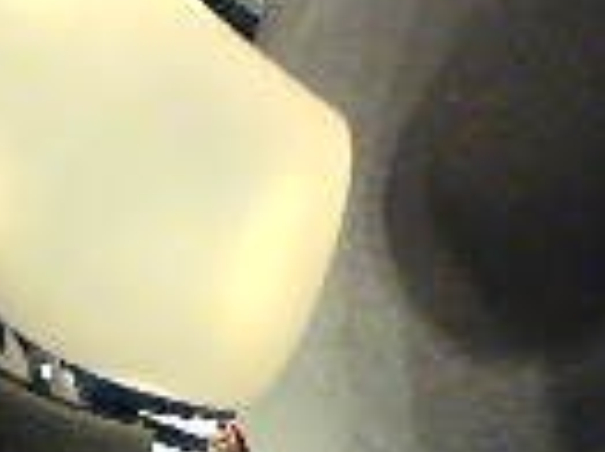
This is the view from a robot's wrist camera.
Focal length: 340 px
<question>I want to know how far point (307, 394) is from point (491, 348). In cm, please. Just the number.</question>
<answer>12.3</answer>
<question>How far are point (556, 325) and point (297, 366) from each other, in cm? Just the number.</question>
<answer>15.0</answer>
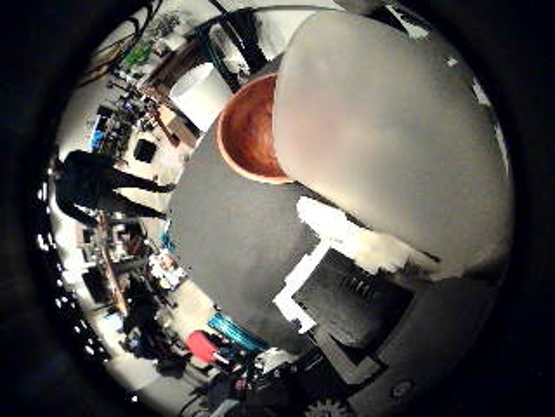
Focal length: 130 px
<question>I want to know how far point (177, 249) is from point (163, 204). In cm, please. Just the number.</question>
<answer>173.4</answer>
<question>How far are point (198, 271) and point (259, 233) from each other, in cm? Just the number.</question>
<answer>20.3</answer>
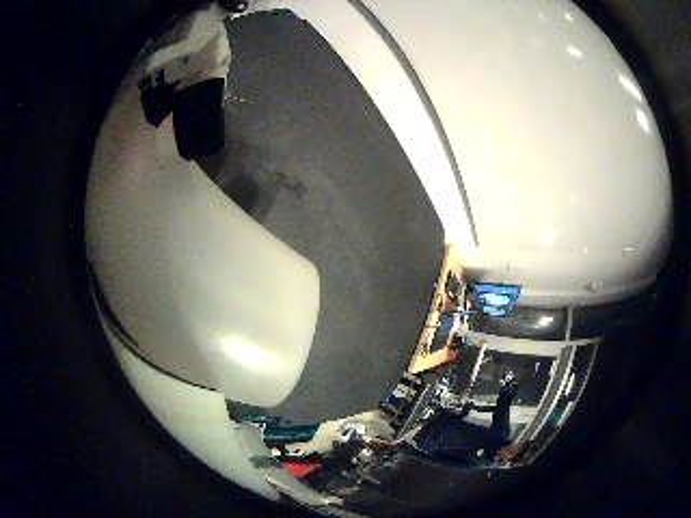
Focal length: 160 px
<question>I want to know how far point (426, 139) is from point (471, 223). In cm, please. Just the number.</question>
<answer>49.1</answer>
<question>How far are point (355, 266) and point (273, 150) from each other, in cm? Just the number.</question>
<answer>29.7</answer>
